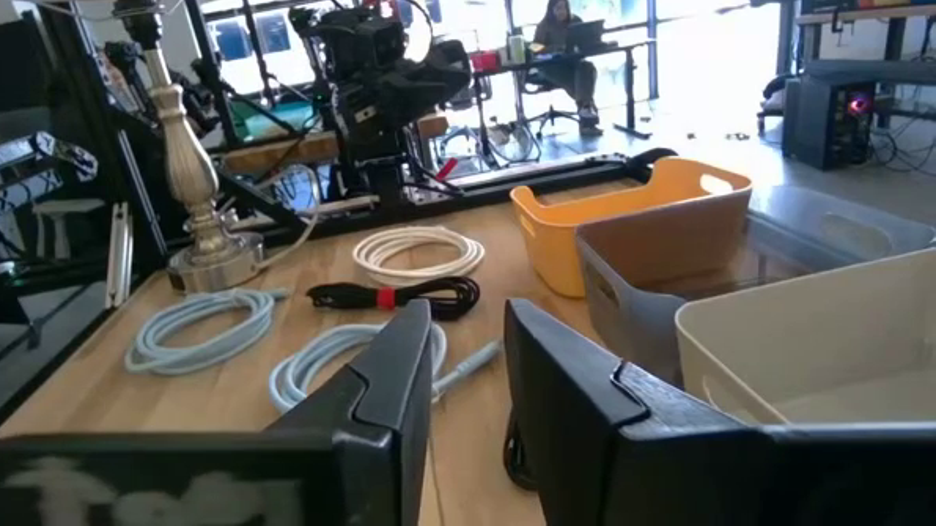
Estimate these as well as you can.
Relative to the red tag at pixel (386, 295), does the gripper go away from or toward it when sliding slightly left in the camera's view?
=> toward
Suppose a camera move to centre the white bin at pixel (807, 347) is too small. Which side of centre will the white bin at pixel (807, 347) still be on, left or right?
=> right
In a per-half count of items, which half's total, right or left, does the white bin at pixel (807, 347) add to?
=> right
